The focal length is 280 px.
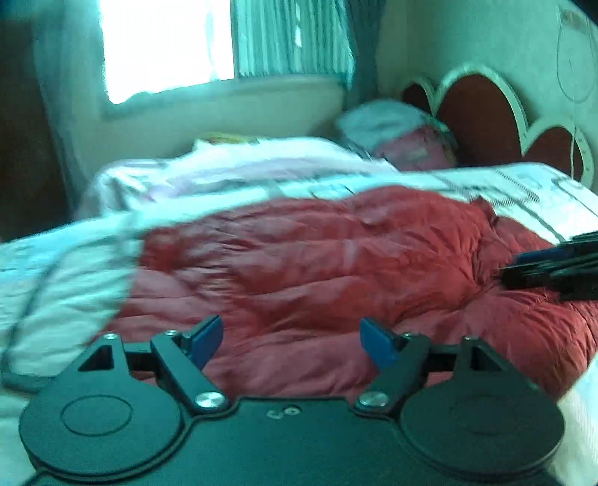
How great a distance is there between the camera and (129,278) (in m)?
0.278

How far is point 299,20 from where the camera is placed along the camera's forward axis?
1.335m

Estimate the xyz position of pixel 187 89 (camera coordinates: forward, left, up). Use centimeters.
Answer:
(135.9, 63.5, 98.2)

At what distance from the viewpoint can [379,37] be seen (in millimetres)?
1365

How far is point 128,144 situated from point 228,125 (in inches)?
24.88

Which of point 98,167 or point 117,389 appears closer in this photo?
point 117,389

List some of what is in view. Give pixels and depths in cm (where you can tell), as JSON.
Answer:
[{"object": "bedspread", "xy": [56, 283], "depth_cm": 26.3}, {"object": "red quilted jacket", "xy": [336, 261]}, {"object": "scalloped headboard", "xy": [482, 116], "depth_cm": 107.3}]

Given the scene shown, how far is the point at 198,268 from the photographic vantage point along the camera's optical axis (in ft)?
0.823

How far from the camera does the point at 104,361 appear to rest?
7.6 cm

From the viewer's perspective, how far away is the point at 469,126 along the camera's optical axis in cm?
117.9

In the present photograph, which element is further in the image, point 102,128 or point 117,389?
point 102,128

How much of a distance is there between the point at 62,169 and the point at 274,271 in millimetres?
1772

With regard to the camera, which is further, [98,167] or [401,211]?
[98,167]

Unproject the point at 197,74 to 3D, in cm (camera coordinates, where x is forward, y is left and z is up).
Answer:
(140.8, 60.7, 112.4)

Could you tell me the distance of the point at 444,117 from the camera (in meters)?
1.331

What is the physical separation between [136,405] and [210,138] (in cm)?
151.3

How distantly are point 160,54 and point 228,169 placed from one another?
4.724ft

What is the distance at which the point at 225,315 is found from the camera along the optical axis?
20.5 cm
